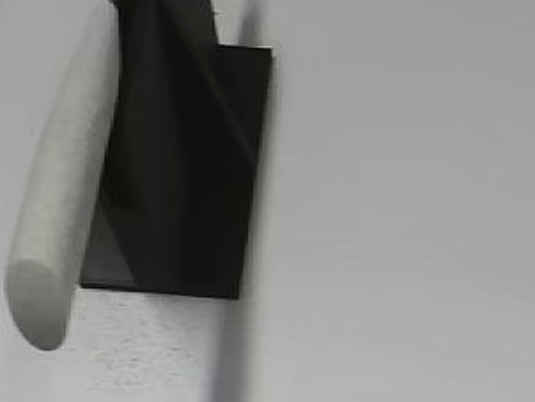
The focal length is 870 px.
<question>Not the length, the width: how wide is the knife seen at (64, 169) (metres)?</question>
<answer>Somewhere near 0.021 metres.</answer>
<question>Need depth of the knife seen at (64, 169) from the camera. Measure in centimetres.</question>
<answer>Its depth is about 27.9 centimetres.</answer>
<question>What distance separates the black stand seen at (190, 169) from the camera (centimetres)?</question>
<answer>Looks like 42.3 centimetres.</answer>
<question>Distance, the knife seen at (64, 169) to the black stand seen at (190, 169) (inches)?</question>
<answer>Around 5.8 inches, point to point.</answer>
